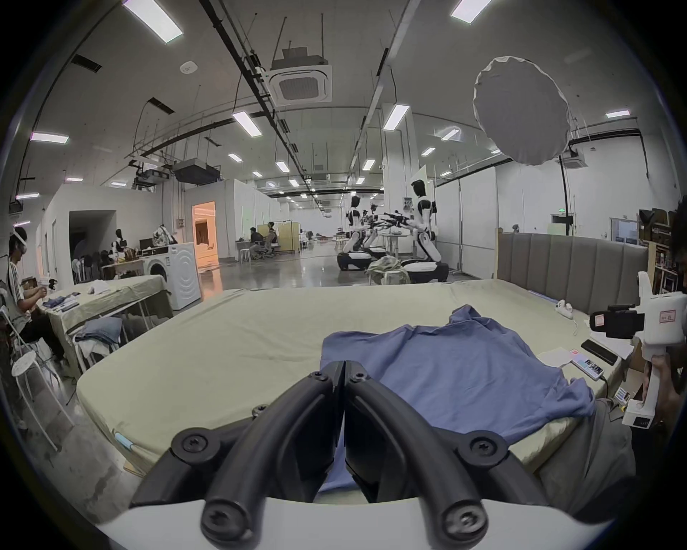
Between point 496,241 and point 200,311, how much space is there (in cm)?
191.7

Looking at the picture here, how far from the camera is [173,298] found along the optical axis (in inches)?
76.32

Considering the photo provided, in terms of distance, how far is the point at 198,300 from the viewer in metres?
2.431

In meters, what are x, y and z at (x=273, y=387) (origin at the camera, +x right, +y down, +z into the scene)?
(-0.154, 0.244, 0.384)

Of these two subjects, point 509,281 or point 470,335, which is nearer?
point 470,335

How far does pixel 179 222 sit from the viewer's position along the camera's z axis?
19.149 feet

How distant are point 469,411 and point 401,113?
4.935 metres

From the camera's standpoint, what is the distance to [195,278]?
2.394 meters

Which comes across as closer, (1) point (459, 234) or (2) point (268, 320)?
(2) point (268, 320)

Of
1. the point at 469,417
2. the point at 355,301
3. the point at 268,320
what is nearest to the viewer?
the point at 469,417

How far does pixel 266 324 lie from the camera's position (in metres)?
0.720

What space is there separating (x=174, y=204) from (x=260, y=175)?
3.834m

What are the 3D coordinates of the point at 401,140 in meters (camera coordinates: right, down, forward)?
(1.890, -4.448, 5.562)

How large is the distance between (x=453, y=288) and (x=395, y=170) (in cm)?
596.0

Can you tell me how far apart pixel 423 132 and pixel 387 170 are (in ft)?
9.010

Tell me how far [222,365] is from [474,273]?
3627mm

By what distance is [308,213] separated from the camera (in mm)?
7978

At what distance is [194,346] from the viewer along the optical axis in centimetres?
52.4

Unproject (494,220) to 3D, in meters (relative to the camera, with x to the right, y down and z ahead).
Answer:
(2.176, -0.800, 2.339)

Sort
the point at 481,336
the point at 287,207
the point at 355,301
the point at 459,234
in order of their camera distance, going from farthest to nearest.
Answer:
the point at 287,207, the point at 459,234, the point at 355,301, the point at 481,336

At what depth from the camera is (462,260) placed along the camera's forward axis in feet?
10.972

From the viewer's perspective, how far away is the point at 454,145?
686.5 centimetres
